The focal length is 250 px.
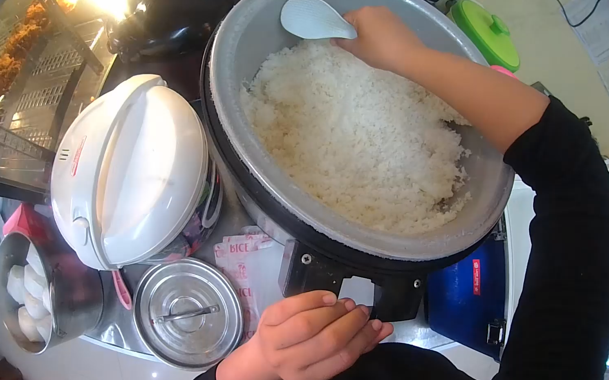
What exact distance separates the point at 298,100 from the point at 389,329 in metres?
0.287

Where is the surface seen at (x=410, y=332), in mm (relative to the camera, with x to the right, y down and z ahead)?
(245, 316, 467)

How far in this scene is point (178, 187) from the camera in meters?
0.251

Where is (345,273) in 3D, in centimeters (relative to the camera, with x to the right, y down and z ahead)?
(3.1, 6.3, 18.3)

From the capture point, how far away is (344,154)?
380 mm

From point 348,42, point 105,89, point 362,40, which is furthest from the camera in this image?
point 105,89

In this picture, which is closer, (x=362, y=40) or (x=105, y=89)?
(x=362, y=40)

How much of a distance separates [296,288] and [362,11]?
0.963ft

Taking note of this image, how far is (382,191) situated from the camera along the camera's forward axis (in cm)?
32.2

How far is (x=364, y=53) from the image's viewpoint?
0.839 feet

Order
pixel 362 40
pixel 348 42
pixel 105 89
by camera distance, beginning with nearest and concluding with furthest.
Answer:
pixel 362 40, pixel 348 42, pixel 105 89

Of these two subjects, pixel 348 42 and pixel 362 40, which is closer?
pixel 362 40

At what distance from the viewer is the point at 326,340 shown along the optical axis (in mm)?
144

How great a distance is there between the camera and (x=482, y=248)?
1.097 ft

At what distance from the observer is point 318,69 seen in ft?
1.097

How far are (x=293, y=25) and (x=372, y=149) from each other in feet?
0.719

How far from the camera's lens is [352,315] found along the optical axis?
0.529 ft

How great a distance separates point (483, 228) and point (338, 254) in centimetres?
15.0

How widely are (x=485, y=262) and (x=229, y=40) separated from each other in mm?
460

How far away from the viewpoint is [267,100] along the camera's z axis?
1.070 ft

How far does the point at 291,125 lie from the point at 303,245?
20.6 centimetres

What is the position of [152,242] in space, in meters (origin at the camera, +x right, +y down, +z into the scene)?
(-0.172, 0.057, 0.244)
